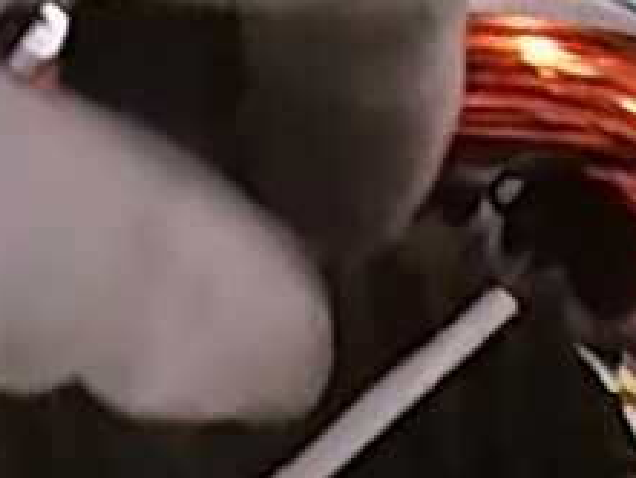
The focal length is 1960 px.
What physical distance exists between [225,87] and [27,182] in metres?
0.049

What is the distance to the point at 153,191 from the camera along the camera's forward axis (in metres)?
0.165

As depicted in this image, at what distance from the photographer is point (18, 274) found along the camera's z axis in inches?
5.99

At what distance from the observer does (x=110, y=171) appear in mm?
160

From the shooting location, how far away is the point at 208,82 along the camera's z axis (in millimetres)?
196

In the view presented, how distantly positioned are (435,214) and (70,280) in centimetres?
10.5

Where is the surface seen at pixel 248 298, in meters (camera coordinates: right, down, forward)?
(-0.006, 0.005, 0.175)

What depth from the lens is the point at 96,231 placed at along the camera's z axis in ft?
0.516

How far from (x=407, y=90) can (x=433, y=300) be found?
80 mm

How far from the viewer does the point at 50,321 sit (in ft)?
0.517

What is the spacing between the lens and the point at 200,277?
16.9cm

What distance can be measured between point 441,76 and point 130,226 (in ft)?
0.120

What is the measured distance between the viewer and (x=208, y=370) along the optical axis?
0.574ft

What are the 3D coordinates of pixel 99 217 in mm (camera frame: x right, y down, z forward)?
(-17, -2, 157)

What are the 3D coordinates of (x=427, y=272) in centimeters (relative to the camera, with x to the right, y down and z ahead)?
(1.4, 0.4, 25.6)

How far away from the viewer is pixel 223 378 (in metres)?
0.177
